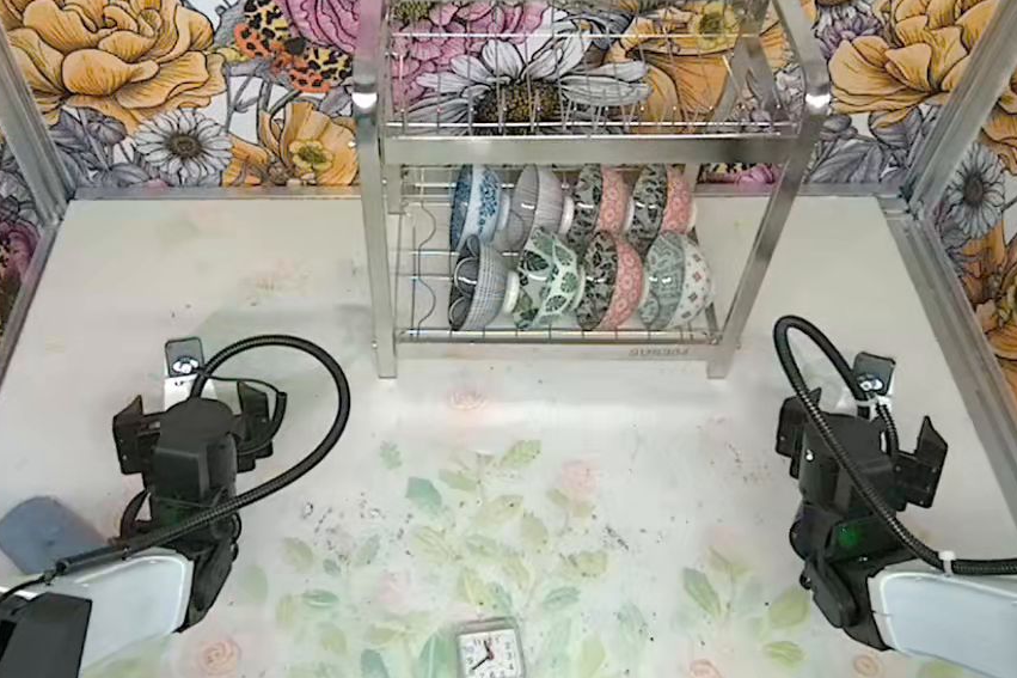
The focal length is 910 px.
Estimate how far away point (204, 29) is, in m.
1.068
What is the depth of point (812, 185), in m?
1.289
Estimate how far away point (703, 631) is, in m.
0.870
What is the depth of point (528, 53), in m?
1.105
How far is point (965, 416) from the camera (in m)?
1.023
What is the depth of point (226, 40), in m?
1.080
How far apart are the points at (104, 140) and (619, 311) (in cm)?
70.9
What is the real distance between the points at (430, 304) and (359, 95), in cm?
36.1
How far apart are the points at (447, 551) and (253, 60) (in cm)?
61.8
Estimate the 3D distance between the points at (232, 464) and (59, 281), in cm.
53.1
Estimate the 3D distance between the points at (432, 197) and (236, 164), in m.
0.275
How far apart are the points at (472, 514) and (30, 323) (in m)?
0.580
